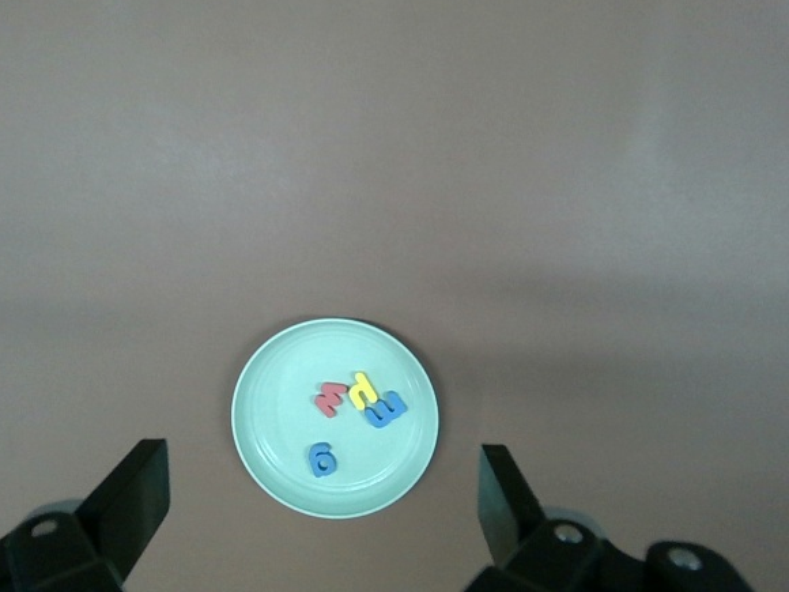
gripper advance to level with the green plate at (x=272, y=456) (cm): 35.5
the green plate at (x=272, y=456) left or right of hand: left
